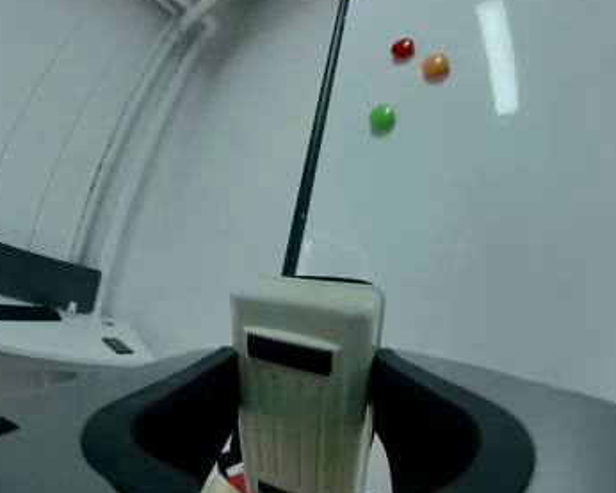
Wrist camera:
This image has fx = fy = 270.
Find the distance between the point at (91, 363) and the camera. Use inches.

32.3 in

Find the distance between the point at (534, 91) and the camera. Use inches.

6.7 in

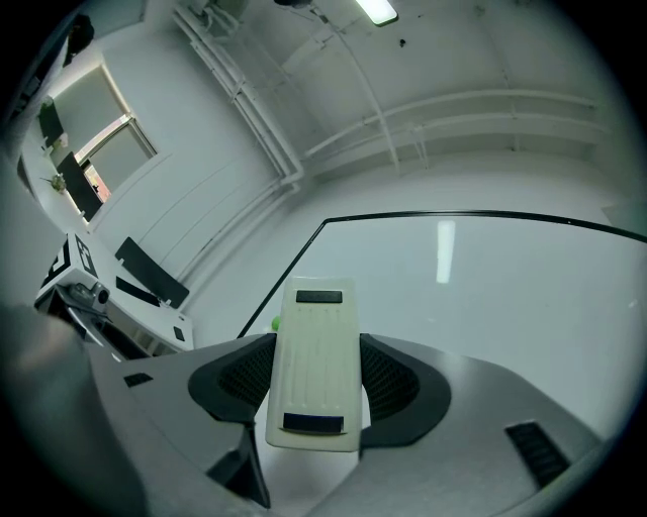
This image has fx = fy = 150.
Find the distance between the point at (442, 311) and the camera. Use inches.

6.5 in

Find the distance between the point at (281, 346) and the camera. Use inches.

3.2 in

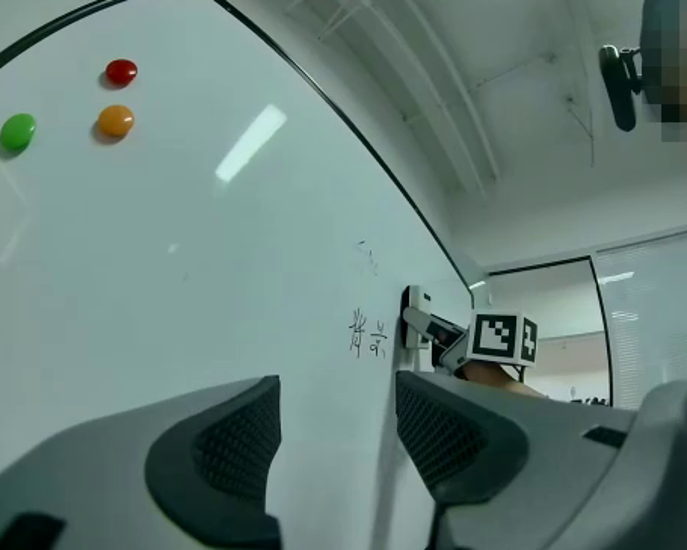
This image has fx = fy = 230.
Find the distance between the point at (200, 215) and the camera. Use inches.

6.6 in

Find the distance between the point at (361, 349) and the camera. Use inches.

11.7 in

